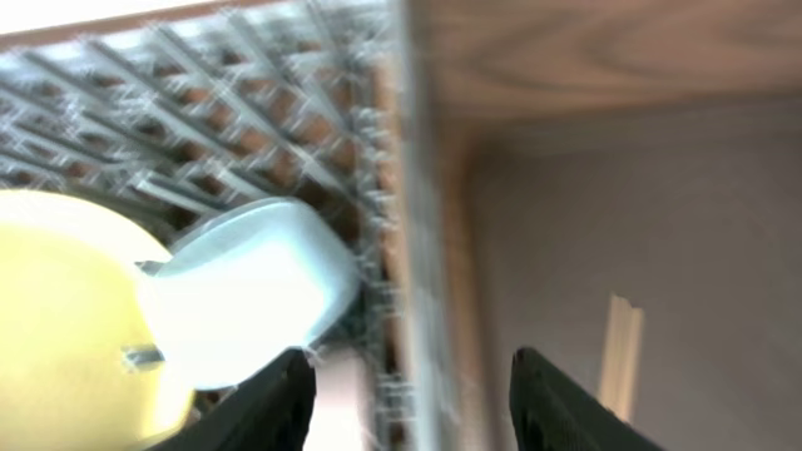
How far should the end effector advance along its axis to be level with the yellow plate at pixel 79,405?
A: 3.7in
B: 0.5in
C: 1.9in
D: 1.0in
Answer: A
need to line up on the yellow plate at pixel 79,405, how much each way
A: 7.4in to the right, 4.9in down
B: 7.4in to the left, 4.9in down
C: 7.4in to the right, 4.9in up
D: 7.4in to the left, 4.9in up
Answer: B
